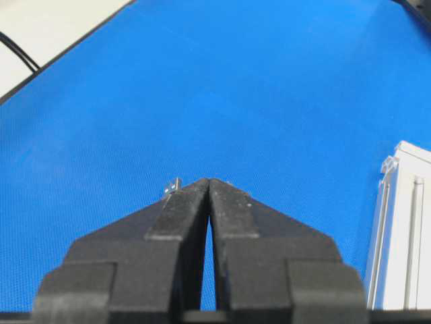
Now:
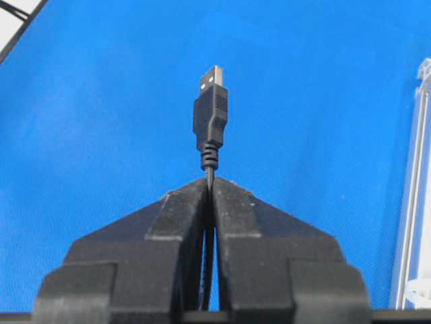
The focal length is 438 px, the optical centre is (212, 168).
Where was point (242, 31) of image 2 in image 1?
[229, 110]
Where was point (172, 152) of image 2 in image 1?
[154, 201]
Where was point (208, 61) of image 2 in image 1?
[196, 129]
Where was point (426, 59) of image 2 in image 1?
[388, 157]
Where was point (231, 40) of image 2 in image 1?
[219, 116]
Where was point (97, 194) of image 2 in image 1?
[76, 228]
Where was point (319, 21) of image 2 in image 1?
[297, 114]
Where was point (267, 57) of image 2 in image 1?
[250, 135]
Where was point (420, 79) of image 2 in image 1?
[383, 173]
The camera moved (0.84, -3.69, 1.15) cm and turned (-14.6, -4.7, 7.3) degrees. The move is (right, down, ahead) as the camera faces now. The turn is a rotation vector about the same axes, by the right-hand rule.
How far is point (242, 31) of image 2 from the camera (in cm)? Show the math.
Same point in image 1: (229, 110)
Lens distortion: small
With the camera's turn undone = (229, 110) rotated by (14.6, 4.7, -7.3) degrees = (252, -15)
Parallax in y = -15 − 31 = -46 px
Pixels from centre = -15 − 168 = -183 px
Depth = (focal length × move down − pixels from centre × move ahead) / parallax = (438 × (-3.69) − (-183) × 1.15) / (-46) = (-1616.22 − (-210.45)) / (-46) = -1405.77 / (-46) = 30.6 cm
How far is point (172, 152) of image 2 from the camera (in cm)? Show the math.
Same point in image 1: (154, 201)
Lens distortion: small
With the camera's turn undone = (154, 201) rotated by (14.6, 4.7, -7.3) degrees = (187, 94)
Parallax in y = 94 − 152 = -58 px
Pixels from centre = 94 − 168 = -74 px
Depth = (focal length × move down − pixels from centre × move ahead) / parallax = (438 × (-3.69) − (-74) × 1.15) / (-58) = (-1616.22 − (-85.1)) / (-58) = -1531.12 / (-58) = 26.4 cm
